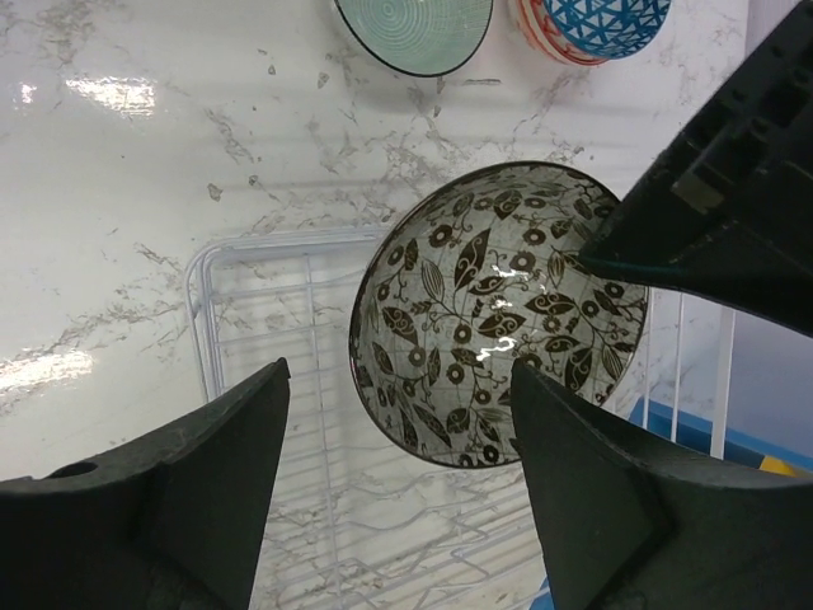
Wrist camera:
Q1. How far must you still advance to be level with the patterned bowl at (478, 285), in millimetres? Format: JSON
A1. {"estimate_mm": 67}

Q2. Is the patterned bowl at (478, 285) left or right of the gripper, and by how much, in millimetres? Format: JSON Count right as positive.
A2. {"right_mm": 35}

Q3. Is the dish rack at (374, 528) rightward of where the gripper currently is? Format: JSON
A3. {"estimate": false}

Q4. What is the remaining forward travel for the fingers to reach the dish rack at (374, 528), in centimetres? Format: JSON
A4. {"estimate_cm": 4.4}

